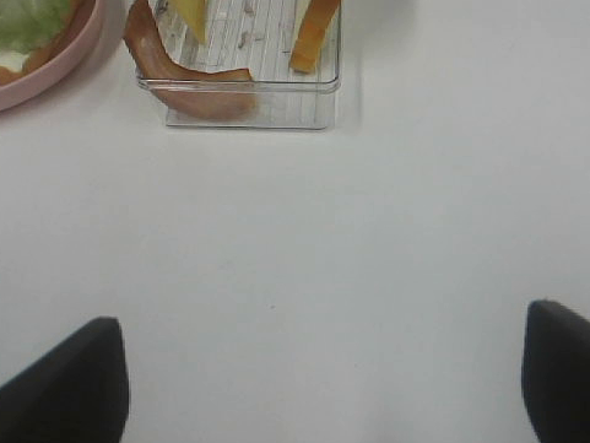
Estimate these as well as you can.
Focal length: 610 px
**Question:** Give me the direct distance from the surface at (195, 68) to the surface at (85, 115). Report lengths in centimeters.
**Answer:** 8.8 cm

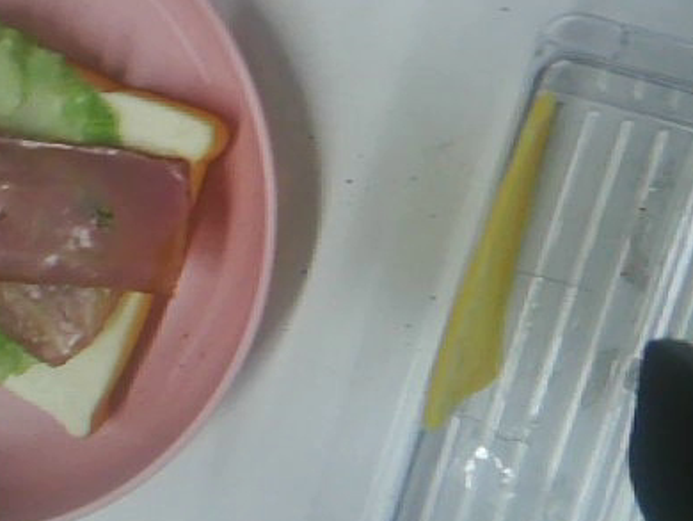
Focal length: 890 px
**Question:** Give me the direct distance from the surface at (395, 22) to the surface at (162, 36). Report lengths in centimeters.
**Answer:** 7.5 cm

